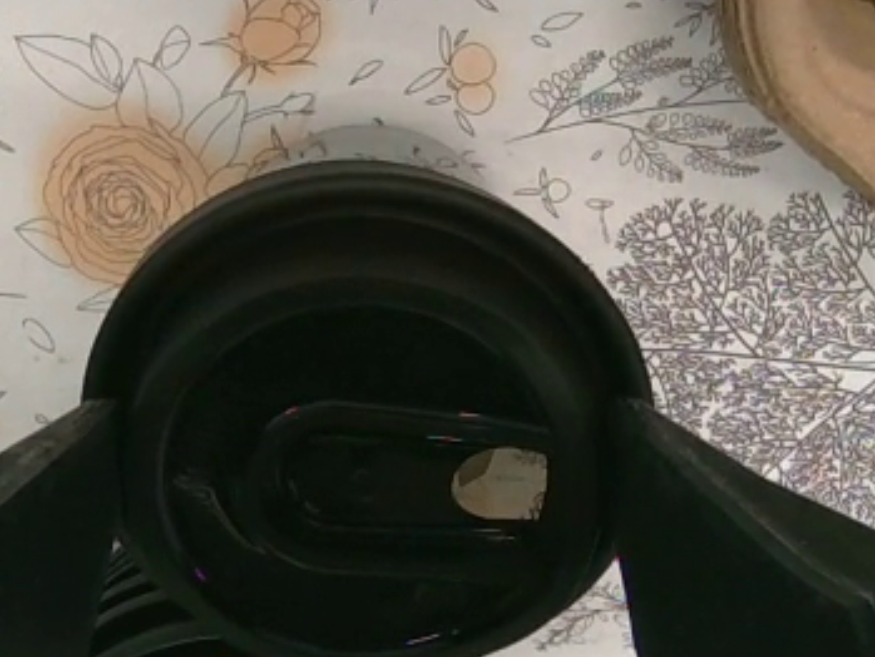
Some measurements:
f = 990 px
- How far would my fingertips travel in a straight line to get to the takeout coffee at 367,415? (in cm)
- 0.4 cm
